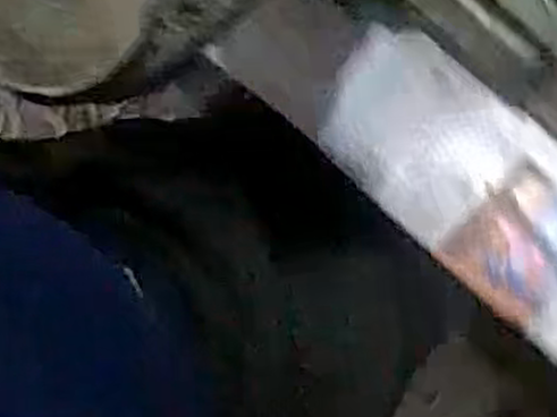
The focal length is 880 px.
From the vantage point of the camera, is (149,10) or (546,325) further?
(546,325)

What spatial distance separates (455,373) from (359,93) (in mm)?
705

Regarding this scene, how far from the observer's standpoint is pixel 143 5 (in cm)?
48.6

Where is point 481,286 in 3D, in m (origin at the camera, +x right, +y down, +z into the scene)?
(0.142, 0.054, 0.600)

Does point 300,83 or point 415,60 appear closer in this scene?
point 415,60

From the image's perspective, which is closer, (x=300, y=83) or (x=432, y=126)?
(x=432, y=126)

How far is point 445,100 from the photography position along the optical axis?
58.2 cm

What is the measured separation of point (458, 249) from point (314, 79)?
0.169m

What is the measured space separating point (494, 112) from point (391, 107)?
7.3cm

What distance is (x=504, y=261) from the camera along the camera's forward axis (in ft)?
1.900

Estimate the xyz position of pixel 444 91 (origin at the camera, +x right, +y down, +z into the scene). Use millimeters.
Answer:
(111, -78, 582)

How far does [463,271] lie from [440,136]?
0.313 feet

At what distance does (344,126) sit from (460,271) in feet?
0.433

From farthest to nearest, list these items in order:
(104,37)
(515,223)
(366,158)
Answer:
(366,158) > (515,223) > (104,37)

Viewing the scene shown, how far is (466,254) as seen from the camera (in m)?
0.593

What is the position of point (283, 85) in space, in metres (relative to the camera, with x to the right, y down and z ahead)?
(0.005, -0.092, 0.665)

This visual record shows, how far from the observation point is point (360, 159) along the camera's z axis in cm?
62.8

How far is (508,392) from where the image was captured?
1197 millimetres

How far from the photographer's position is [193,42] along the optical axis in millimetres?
503

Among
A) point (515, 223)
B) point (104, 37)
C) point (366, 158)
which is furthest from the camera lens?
point (366, 158)

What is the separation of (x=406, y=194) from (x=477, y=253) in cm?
6.6

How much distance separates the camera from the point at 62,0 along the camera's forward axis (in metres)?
0.485

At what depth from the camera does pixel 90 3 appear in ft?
1.591
